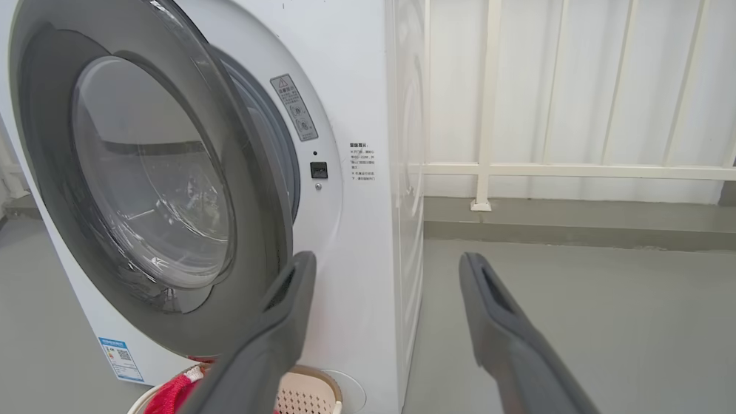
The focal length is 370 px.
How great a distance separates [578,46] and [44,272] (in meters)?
2.048

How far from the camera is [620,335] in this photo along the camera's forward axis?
32.13 inches

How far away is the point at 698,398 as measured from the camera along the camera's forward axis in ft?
2.092

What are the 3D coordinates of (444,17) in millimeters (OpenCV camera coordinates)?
(267, -669, 1322)

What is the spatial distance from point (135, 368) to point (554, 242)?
126.8 centimetres

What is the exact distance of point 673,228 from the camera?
1164 mm

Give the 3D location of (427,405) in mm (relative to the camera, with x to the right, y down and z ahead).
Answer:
(113, 386, 677)

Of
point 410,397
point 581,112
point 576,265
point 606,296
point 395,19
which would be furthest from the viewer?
point 581,112

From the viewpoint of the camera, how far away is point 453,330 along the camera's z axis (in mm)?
872

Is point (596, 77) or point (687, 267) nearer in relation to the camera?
point (687, 267)

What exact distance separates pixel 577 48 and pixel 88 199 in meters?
1.429

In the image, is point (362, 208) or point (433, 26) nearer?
point (362, 208)

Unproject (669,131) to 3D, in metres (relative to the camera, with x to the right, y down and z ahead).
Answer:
(1.039, -0.264, 1.232)

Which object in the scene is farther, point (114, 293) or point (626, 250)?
point (626, 250)

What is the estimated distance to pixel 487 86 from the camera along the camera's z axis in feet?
4.182

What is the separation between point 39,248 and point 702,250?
8.173 ft

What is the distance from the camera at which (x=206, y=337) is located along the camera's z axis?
0.492 m

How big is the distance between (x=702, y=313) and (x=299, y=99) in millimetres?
1094

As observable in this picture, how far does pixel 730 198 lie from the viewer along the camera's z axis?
1.304m

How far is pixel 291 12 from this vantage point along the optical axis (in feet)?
1.364

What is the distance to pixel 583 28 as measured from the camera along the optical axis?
121.9 centimetres

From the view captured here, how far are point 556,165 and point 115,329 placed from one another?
4.552 feet

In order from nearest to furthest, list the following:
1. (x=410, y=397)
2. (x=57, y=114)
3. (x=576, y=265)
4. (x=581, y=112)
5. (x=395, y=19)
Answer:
(x=395, y=19) < (x=57, y=114) < (x=410, y=397) < (x=576, y=265) < (x=581, y=112)
